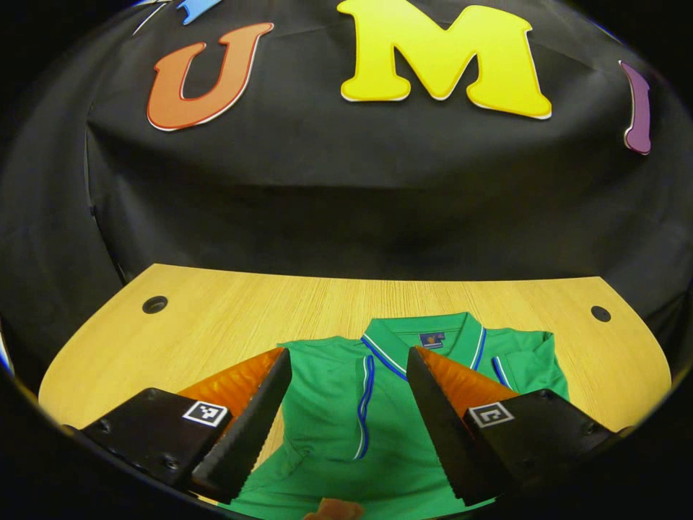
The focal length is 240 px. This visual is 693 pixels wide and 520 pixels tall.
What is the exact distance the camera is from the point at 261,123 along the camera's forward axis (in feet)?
0.88

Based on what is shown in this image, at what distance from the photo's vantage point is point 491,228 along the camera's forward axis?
32.4 centimetres

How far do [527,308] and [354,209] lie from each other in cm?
34.7

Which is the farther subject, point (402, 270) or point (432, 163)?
point (402, 270)

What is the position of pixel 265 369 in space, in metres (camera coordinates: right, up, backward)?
(-0.043, -0.065, -0.104)

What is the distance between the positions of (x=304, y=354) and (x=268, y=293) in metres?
0.15

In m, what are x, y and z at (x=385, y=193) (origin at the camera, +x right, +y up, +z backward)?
(0.055, 0.107, -0.310)

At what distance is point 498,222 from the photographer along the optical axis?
31.7cm

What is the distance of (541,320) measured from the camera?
267 millimetres

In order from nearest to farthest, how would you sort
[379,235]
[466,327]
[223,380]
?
[223,380] → [466,327] → [379,235]

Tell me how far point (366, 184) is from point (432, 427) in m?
0.31

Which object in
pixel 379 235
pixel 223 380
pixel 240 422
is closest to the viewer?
pixel 240 422

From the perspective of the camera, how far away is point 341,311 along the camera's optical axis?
317 mm

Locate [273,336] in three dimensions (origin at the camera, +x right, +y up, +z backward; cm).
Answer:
(-9.3, -10.9, -26.7)

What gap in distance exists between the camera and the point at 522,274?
365 mm

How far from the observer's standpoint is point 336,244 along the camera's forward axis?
1.165ft

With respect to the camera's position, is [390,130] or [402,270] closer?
[390,130]

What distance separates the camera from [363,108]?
25.9 cm

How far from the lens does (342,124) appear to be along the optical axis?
0.27m

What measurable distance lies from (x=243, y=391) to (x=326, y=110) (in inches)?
14.02

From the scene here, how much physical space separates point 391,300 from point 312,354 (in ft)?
0.51

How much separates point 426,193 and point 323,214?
6.11 inches

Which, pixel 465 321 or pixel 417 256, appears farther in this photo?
pixel 417 256
